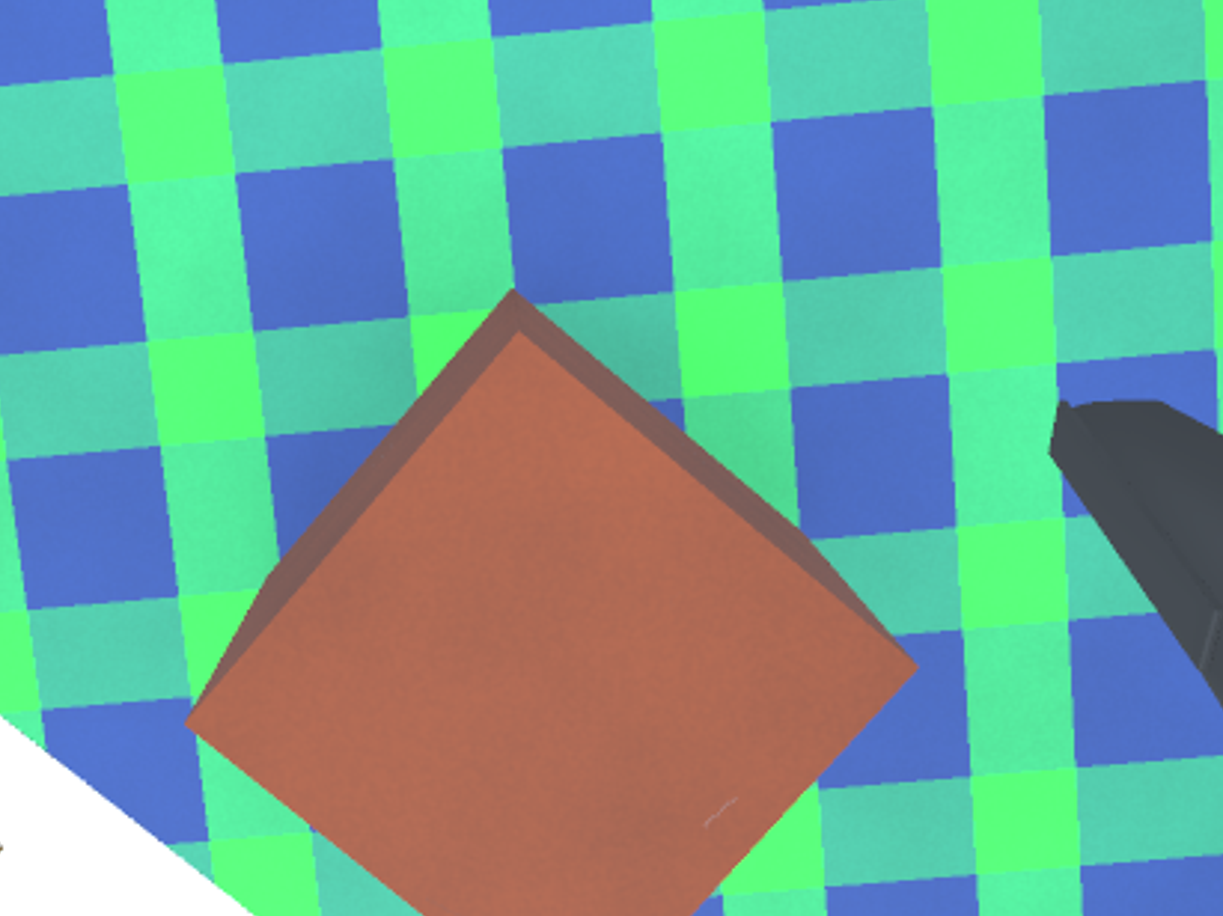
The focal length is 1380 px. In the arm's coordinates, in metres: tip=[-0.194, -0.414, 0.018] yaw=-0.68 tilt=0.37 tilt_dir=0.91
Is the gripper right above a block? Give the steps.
Block: at (546, 667)
Spot straight below the gripper: (491, 309)
Gap right in the image ≈ 0.005 m
Gap up in the image ≈ -0.031 m
Image right, in the arm's axes = (cos(yaw), sin(yaw)) = (cos(-0.68), sin(-0.68)) = (0.778, -0.629)
Image up, in the arm's axes = (-sin(yaw), cos(yaw)) = (0.629, 0.778)
Move = gap right × image right + gap up × image up = 0.005 × (0.778, -0.629) + (-0.031) × (0.629, 0.778) = (-0.016, -0.027) m
Target = tip + move = (-0.194, -0.414) + (-0.016, -0.027) = (-0.210, -0.441) m
Length of the move = √((-0.016)² + (-0.027)²) = 0.031 m
Lined up (within 0.02 m)? 0.031 ≥ 0.02, so no
